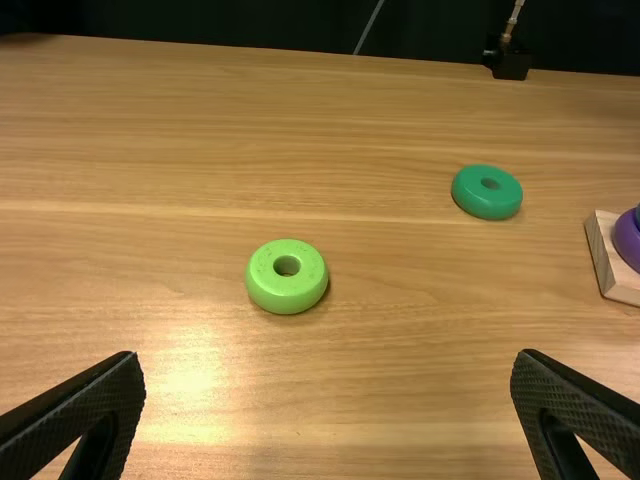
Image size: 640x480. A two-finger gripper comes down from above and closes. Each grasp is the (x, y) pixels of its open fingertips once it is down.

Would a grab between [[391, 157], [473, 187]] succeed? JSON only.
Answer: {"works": false, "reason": "finger_hits_object"}

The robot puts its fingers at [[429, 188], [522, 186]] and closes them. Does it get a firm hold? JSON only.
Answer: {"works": true}

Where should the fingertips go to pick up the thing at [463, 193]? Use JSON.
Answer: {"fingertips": [[439, 181], [529, 215]]}

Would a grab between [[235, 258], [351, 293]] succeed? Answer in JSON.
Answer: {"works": true}

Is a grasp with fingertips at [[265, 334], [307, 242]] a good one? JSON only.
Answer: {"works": true}

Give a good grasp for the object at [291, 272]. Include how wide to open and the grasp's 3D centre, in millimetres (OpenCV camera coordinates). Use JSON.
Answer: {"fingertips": [[230, 282], [342, 283]], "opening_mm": 72, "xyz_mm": [-23, 29, 253]}

